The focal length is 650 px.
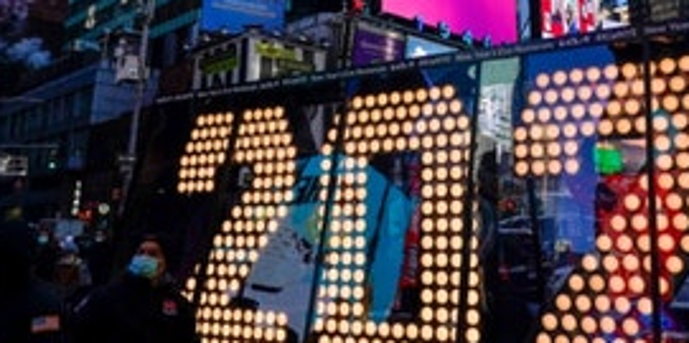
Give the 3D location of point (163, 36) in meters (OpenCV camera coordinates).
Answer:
(-18.94, -15.10, 75.02)

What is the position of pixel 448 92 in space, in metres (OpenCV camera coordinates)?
(0.88, -0.65, 5.24)

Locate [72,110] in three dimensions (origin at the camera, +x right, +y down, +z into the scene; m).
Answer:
(-26.25, -6.59, 71.44)

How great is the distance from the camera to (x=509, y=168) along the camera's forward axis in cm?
507

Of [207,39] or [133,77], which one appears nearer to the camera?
[133,77]

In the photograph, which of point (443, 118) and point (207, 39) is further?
point (207, 39)

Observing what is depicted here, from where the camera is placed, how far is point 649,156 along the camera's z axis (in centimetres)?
374

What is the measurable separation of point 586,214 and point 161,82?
196 feet

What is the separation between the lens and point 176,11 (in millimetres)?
74555

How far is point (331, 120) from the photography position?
6.03 m

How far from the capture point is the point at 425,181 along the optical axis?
524cm

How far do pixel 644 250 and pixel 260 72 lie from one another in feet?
140

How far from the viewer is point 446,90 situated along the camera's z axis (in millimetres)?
5268

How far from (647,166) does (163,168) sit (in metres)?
5.02

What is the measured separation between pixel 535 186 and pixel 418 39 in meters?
39.5

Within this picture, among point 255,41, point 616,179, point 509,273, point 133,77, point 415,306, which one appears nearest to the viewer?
point 616,179

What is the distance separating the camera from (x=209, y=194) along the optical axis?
6.74 meters

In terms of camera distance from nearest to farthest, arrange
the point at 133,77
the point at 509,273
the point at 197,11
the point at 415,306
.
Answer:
the point at 415,306 → the point at 509,273 → the point at 133,77 → the point at 197,11

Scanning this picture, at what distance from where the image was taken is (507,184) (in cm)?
551

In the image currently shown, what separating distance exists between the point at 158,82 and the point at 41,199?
20574mm

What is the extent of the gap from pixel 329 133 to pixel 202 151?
1.62 metres

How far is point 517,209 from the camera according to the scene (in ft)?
22.0

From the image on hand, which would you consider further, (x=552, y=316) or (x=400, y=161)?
(x=400, y=161)
